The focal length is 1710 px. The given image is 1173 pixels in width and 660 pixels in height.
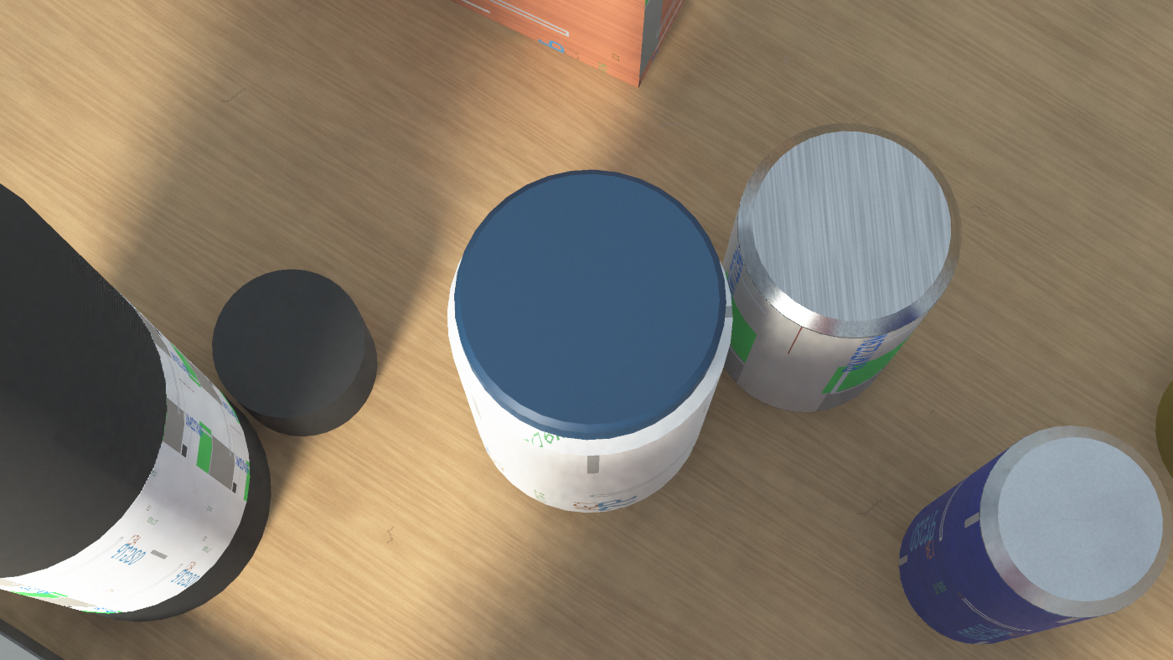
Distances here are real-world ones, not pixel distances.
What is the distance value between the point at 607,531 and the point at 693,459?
4.0cm

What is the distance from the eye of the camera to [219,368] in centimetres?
57.9

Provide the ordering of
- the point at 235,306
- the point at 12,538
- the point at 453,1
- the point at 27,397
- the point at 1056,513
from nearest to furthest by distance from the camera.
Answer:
1. the point at 27,397
2. the point at 12,538
3. the point at 1056,513
4. the point at 235,306
5. the point at 453,1

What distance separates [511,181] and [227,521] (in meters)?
0.168

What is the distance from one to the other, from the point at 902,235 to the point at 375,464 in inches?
8.35

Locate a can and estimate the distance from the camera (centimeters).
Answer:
(1038,538), 46.6 centimeters

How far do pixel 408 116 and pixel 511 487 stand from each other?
14.5cm

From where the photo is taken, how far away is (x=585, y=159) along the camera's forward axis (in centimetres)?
63.3

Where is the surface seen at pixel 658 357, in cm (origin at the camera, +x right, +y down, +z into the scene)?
(2.0, 0.7, 46.6)

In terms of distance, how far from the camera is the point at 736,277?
521mm

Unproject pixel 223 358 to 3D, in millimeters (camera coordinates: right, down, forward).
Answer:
(-123, 10, 579)

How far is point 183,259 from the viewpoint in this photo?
2.048 ft

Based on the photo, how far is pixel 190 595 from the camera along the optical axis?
570 millimetres

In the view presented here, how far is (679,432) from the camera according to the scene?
0.498 m

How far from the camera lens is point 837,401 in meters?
0.595

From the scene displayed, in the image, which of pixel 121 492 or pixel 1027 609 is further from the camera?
pixel 1027 609

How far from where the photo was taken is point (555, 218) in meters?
0.475

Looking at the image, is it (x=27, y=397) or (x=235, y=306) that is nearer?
(x=27, y=397)
